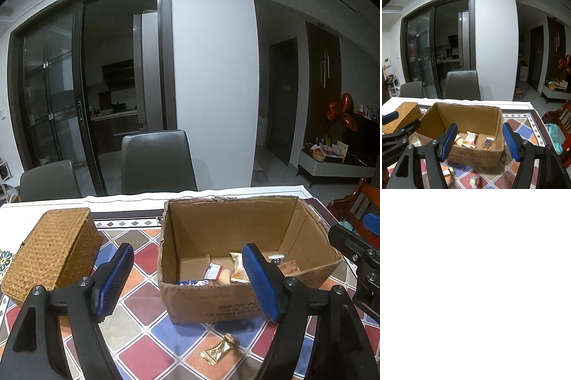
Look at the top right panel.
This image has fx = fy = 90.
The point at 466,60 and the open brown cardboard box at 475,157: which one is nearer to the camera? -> The open brown cardboard box at 475,157
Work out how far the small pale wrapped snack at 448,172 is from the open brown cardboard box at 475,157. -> Around 13.7 cm
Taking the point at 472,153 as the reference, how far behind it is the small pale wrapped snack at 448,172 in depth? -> Around 3.7 cm
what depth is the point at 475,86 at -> Around 100.1 cm
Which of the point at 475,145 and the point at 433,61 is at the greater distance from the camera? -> The point at 433,61
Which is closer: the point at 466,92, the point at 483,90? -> The point at 466,92
